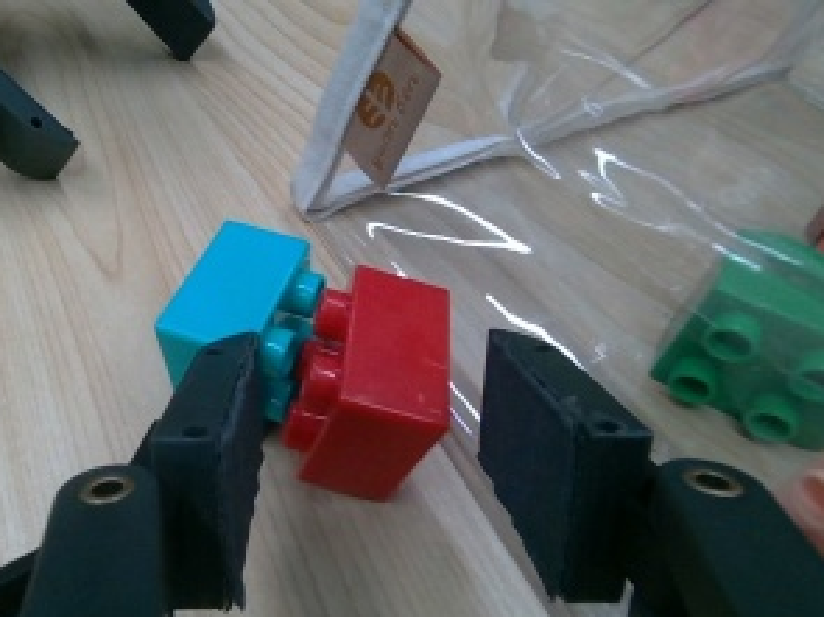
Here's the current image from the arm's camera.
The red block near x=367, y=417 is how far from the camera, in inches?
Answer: 3.8 in
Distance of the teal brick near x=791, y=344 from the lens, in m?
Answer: 0.116 m
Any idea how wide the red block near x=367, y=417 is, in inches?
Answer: 0.9 in
